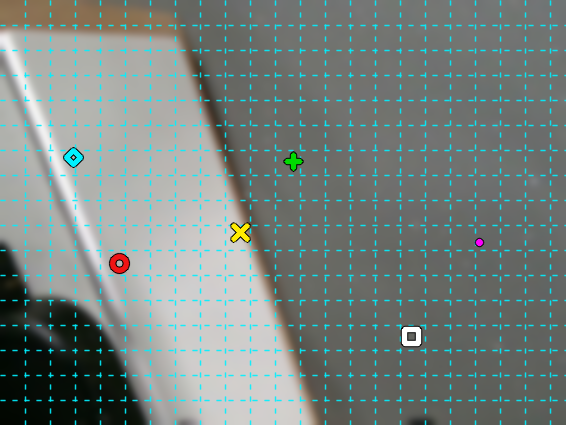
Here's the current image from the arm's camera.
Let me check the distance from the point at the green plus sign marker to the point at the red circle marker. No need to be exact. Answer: 113 millimetres
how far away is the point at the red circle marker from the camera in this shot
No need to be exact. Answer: 179 millimetres
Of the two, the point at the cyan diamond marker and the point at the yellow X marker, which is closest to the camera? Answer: the point at the cyan diamond marker
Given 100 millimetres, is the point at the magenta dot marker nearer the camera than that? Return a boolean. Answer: false
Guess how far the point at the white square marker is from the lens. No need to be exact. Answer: 269 millimetres
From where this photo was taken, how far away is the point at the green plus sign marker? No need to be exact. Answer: 265 millimetres
